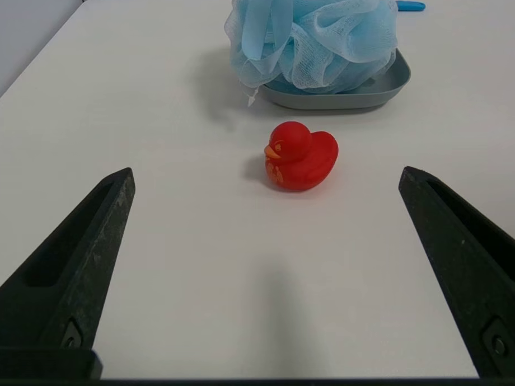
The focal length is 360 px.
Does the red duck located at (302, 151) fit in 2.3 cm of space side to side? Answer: no
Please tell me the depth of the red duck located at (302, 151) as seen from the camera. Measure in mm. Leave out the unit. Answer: 232
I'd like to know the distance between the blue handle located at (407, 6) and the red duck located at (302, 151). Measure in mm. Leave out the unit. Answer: 344
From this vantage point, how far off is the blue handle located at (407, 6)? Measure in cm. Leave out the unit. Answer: 44.9
